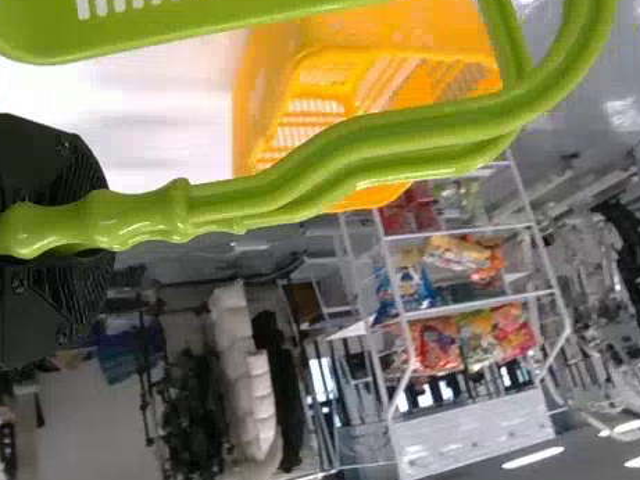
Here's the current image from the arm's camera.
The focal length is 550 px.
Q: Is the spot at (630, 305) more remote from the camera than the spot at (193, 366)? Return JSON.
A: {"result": true}
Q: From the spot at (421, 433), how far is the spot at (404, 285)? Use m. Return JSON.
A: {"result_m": 0.54}
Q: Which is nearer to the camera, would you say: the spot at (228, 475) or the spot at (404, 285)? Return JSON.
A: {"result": "spot at (404, 285)"}
